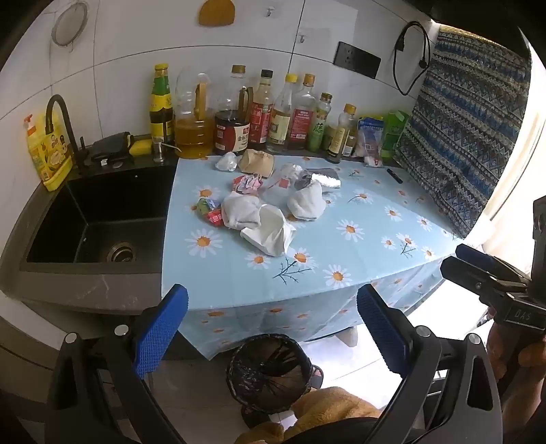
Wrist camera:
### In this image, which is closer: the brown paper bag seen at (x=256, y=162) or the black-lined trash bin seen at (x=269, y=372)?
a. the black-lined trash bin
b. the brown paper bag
b

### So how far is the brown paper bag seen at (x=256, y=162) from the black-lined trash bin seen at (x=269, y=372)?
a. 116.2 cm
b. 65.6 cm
b

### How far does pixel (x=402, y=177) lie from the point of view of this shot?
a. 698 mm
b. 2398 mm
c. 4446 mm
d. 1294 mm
a

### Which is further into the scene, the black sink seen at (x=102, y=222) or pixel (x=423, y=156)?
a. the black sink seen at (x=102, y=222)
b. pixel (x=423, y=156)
b

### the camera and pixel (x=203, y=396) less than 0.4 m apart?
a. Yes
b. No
b

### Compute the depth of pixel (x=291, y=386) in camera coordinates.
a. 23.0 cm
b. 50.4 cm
b

